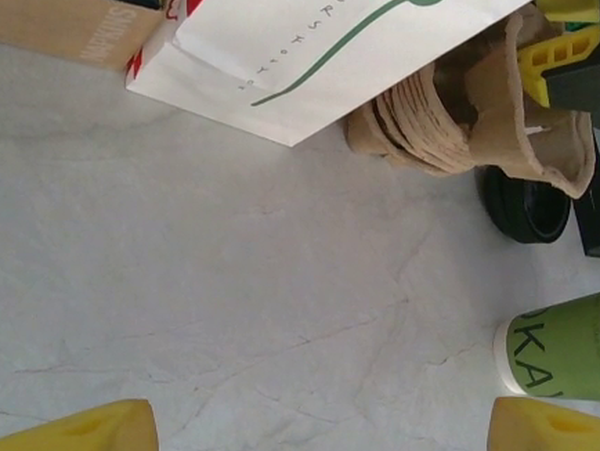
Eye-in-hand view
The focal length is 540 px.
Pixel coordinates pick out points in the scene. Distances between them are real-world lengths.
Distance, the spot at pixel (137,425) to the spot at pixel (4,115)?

0.216 metres

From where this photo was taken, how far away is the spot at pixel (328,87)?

0.286 metres

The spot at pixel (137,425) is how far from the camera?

0.085 metres

